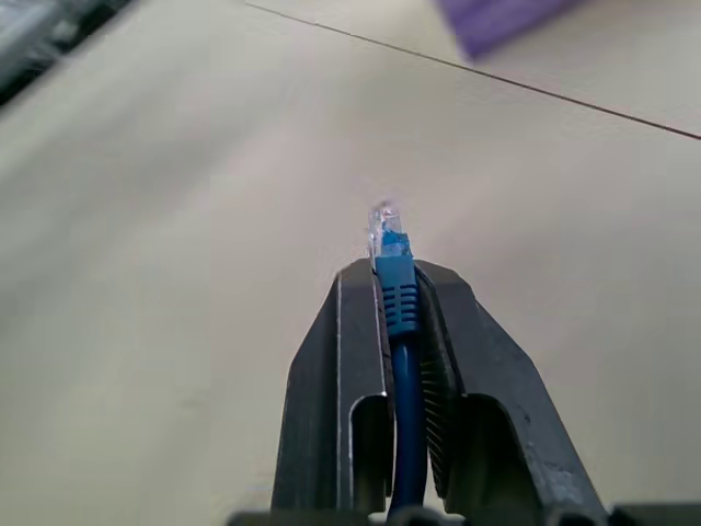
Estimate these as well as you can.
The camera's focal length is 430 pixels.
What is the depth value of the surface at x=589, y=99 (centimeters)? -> About 18.8 cm.
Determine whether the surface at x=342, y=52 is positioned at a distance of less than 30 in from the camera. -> Yes.
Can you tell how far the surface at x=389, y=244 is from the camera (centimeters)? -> About 9.0 cm.
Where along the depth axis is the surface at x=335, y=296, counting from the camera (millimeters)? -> About 77 mm.
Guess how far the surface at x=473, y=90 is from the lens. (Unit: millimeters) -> About 225 mm.
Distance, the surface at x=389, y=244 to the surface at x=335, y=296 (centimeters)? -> About 2.0 cm.
